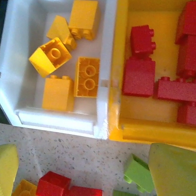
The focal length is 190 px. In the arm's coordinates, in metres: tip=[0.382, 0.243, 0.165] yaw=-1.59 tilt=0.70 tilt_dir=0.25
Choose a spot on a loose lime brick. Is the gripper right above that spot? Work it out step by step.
Loose lime brick: pixel (138, 174)
Where the gripper would land: (104, 137)
Error right in the picture ≈ 0.033 m
Error up in the picture ≈ -0.038 m
Picture right, in the arm's axes = (cos(yaw), sin(yaw)) = (cos(-1.59), sin(-1.59)) = (-0.019, -1.000)
Picture up, in the arm's axes = (-sin(yaw), cos(yaw)) = (1.000, -0.019)
Move = error right · picture right + error up · picture up = 0.033 · (-0.019, -1.000) + (-0.038) · (1.000, -0.019) = (-0.039, -0.032) m
Target = tip + move = (0.382, 0.243) + (-0.039, -0.032) = (0.343, 0.211) m
Distance to move = √((-0.039)² + (-0.032)²) = 0.050 m
Lined up (within 0.02 m)? 0.050 ≥ 0.02, so no
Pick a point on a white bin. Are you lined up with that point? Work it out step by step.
White bin: pixel (56, 115)
Where the gripper would land: (104, 137)
Error right in the picture ≈ -0.053 m
Error up in the picture ≈ 0.024 m
Picture right, in the arm's axes = (cos(yaw), sin(yaw)) = (cos(-1.59), sin(-1.59)) = (-0.019, -1.000)
Picture up, in the arm's axes = (-sin(yaw), cos(yaw)) = (1.000, -0.019)
Move = error right · picture right + error up · picture up = -0.053 · (-0.019, -1.000) + 0.024 · (1.000, -0.019) = (0.025, 0.053) m
Target = tip + move = (0.382, 0.243) + (0.025, 0.053) = (0.407, 0.296) m
Distance to move = √(0.025² + 0.053²) = 0.059 m
Lined up (within 0.02 m)? 0.059 ≥ 0.02, so no
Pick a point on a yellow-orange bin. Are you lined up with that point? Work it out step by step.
Yellow-orange bin: pixel (164, 132)
Where the gripper would land: (104, 137)
Error right in the picture ≈ 0.059 m
Error up in the picture ≈ 0.005 m
Picture right, in the arm's axes = (cos(yaw), sin(yaw)) = (cos(-1.59), sin(-1.59)) = (-0.019, -1.000)
Picture up, in the arm's axes = (-sin(yaw), cos(yaw)) = (1.000, -0.019)
Move = error right · picture right + error up · picture up = 0.059 · (-0.019, -1.000) + 0.005 · (1.000, -0.019) = (0.004, -0.059) m
Target = tip + move = (0.382, 0.243) + (0.004, -0.059) = (0.386, 0.184) m
Distance to move = √(0.004² + (-0.059)²) = 0.059 m
Lined up (within 0.02 m)? 0.059 ≥ 0.02, so no
